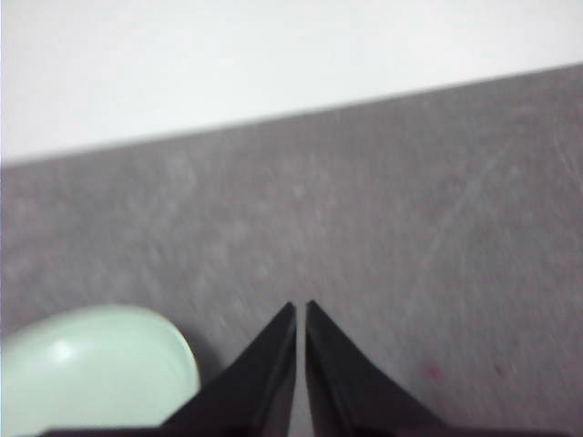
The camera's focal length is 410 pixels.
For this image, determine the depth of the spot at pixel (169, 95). 0.68 m
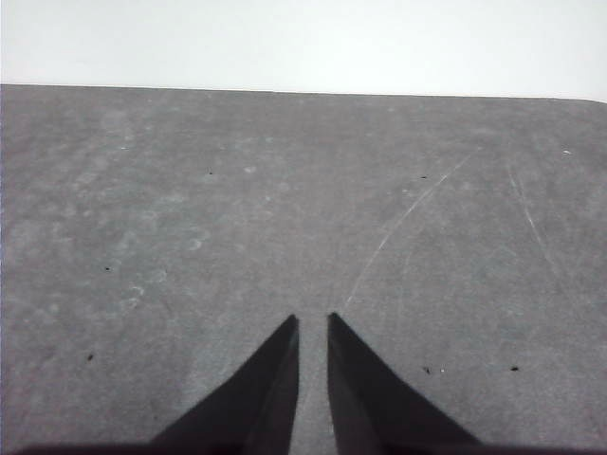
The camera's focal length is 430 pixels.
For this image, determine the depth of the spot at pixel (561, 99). 0.69 m
